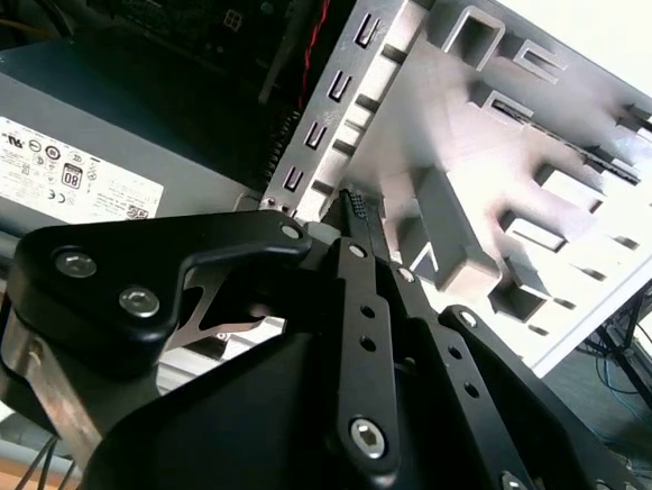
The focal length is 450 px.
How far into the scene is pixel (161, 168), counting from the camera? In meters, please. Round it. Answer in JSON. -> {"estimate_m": 0.21}
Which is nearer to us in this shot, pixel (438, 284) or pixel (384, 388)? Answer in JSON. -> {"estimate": "pixel (384, 388)"}
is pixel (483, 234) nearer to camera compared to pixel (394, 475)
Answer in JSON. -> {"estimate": false}
